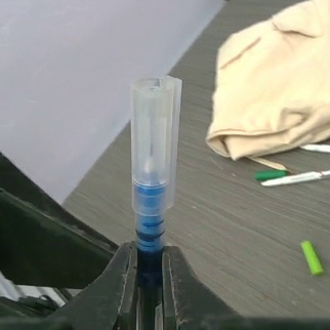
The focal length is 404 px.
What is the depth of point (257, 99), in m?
0.569
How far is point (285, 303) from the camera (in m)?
0.446
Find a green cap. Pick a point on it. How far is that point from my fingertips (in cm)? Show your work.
Where the fingertips would meet: pixel (150, 253), depth ≈ 14.9 cm
Green cap: pixel (312, 257), depth ≈ 44.6 cm
Forward = object depth - fingertip depth = 44.6 - 14.9 = 29.7 cm
Right of the fingertips ≈ 17.5 cm
Down from the fingertips ≈ 4.0 cm
Total distance = sqrt(forward^2 + right^2 + down^2) = sqrt(29.7^2 + 17.5^2 + 4.0^2) = 34.7 cm
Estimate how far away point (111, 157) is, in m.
0.758
